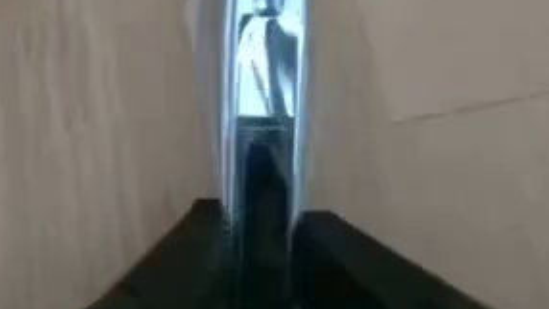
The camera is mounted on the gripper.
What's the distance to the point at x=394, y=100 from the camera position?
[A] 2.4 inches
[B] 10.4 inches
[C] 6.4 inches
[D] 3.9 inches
[D] 3.9 inches

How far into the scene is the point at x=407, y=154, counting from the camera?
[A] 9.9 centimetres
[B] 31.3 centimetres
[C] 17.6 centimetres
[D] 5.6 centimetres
[A] 9.9 centimetres

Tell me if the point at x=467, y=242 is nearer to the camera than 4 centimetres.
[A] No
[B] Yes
[A] No

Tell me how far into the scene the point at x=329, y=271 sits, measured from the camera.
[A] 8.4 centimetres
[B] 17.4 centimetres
[A] 8.4 centimetres

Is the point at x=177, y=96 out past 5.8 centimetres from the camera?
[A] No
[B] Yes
[B] Yes

